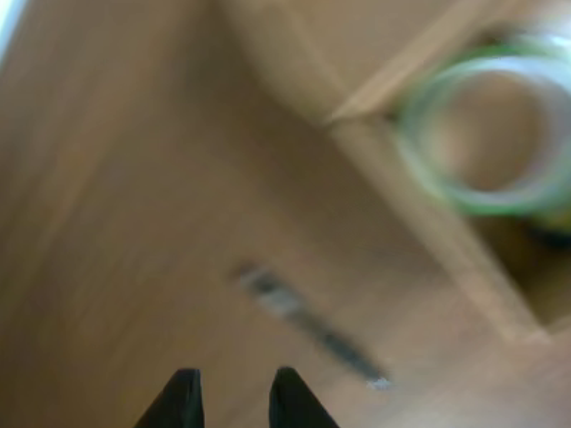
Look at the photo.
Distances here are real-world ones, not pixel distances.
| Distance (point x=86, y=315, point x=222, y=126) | 0.229 metres |
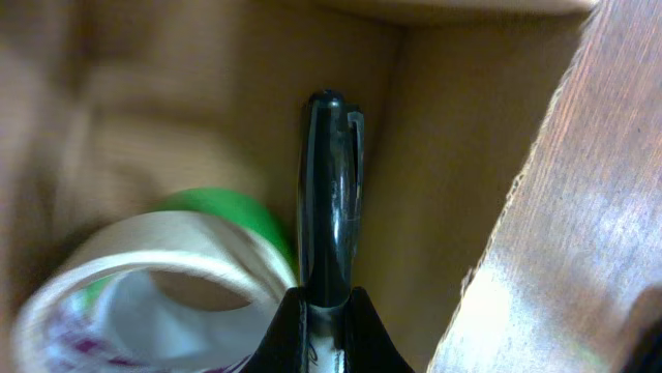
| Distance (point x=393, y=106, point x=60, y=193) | 0.164 metres |
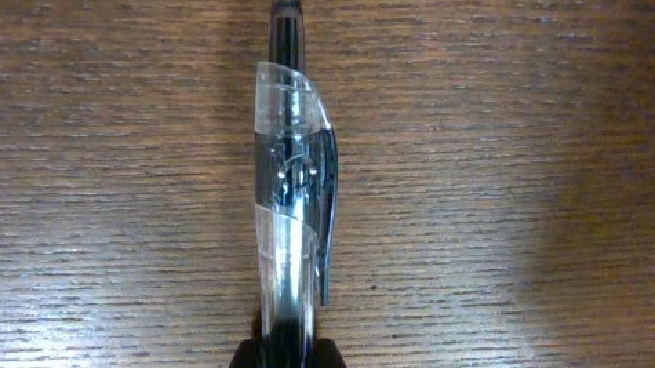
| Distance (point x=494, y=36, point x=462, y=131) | 0.017 metres |
